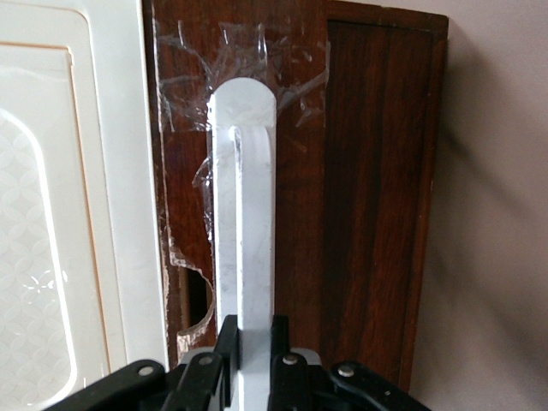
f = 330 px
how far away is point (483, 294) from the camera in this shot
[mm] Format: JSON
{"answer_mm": 226}

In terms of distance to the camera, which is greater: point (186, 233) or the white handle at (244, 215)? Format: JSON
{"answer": "point (186, 233)"}

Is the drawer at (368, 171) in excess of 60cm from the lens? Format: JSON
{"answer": false}

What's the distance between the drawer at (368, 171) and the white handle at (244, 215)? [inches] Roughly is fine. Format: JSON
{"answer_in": 6}

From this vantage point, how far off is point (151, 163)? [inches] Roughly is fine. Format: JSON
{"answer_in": 8}

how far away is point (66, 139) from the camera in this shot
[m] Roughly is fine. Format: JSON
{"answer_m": 0.19}

